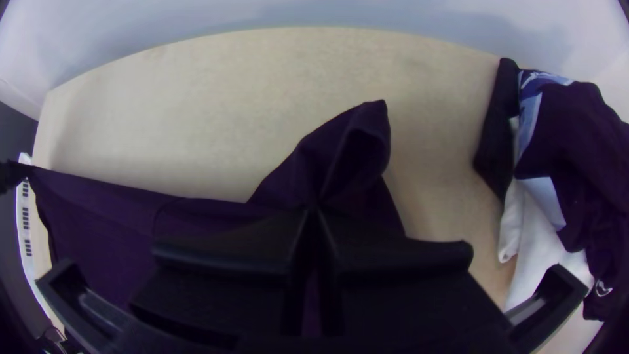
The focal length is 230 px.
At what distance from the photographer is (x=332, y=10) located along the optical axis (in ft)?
0.75

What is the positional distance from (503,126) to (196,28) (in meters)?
0.36

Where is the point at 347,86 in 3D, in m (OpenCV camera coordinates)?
(0.028, -0.054, 0.185)

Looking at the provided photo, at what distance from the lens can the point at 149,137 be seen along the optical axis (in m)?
0.18

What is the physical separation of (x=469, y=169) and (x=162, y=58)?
0.35m

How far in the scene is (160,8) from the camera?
19.7 centimetres

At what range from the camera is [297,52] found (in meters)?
0.20

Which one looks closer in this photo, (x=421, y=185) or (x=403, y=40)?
(x=421, y=185)

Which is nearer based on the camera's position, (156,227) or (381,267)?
(381,267)

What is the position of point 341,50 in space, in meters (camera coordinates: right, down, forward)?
(0.025, -0.093, 0.195)

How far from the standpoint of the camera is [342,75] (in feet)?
0.61

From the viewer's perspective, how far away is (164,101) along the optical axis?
19.3 cm

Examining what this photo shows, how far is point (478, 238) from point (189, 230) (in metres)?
0.24

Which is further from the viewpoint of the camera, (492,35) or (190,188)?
(492,35)

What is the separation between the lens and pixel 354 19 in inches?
9.37

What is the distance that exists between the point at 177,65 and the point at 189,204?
15.4 cm

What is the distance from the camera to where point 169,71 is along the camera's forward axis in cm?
20.3
